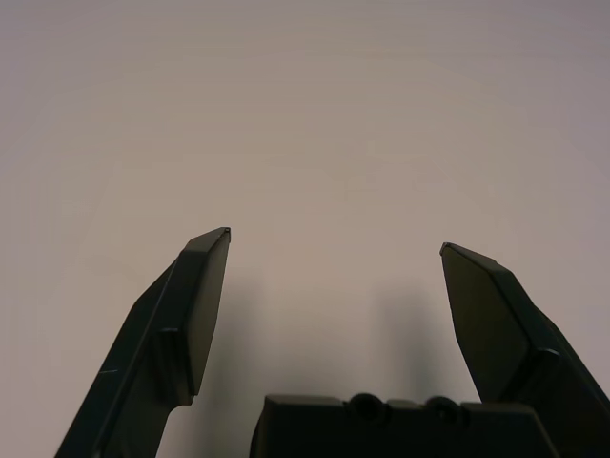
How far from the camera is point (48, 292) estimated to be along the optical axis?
6.52 inches

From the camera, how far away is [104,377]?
0.066 m

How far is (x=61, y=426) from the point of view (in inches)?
5.48

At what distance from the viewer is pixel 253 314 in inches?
6.54

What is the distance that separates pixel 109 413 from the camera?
2.37 inches

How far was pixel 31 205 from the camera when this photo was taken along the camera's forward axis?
19.0 centimetres

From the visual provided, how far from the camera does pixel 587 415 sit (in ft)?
0.227

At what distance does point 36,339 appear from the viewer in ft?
0.507

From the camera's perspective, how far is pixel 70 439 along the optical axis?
56 mm
